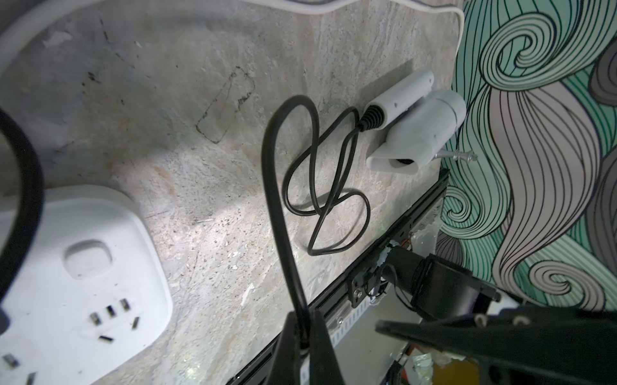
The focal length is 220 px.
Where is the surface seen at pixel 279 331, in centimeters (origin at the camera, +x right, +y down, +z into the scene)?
(-3.1, 15.4, 26.3)

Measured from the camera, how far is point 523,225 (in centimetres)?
48.6

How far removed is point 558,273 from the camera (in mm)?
471

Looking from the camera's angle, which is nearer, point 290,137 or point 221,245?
point 221,245

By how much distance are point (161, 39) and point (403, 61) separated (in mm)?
294

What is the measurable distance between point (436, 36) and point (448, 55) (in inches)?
2.58

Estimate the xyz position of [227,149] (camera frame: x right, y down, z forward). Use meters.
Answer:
(-0.059, -0.034, 0.167)

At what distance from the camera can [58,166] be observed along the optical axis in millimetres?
111

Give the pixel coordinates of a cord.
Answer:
[273,200]

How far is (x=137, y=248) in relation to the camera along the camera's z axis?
0.117 m

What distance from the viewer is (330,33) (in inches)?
8.04

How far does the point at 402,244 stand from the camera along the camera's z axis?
421 millimetres

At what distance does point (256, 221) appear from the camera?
0.201m

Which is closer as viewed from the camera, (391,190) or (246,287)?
(246,287)

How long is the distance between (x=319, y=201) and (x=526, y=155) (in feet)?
1.584

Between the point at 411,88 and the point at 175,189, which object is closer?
the point at 175,189

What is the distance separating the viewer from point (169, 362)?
179 millimetres

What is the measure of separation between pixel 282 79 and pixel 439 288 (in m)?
0.318
